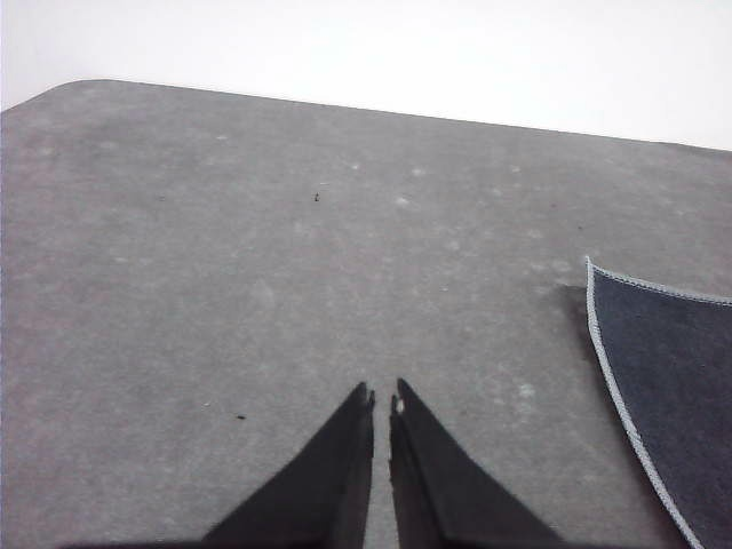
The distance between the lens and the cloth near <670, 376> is 31.4 centimetres.
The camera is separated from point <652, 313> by 37.0 centimetres.
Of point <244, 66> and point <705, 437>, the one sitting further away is point <244, 66>.
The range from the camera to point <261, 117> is 64.4 centimetres.
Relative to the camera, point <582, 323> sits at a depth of 35.4 centimetres.
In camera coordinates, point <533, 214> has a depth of 49.3 centimetres.
